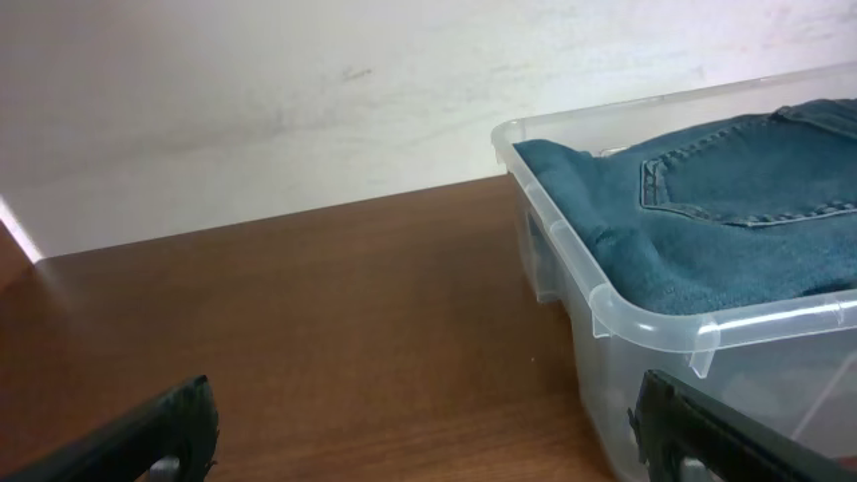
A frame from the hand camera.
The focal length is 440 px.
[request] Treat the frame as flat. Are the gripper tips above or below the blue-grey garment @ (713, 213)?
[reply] below
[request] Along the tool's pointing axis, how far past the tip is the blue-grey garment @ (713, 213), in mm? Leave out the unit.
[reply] 174
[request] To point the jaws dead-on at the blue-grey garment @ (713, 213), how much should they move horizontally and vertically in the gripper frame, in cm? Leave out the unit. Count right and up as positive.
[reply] (17.3, -2.8)
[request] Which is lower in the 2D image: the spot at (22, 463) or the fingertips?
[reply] the spot at (22, 463)
